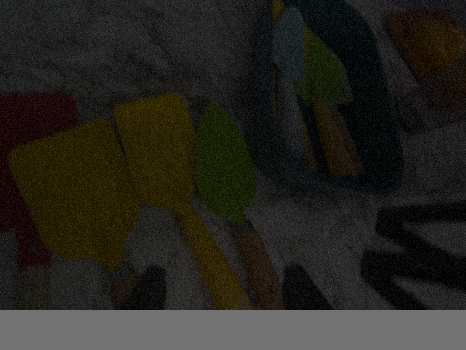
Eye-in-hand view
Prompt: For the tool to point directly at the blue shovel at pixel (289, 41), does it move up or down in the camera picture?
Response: Nudge it up.

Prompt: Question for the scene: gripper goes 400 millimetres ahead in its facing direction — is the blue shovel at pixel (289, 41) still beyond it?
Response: Nope.

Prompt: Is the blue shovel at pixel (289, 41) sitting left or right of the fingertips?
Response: Right, as far as I can tell.

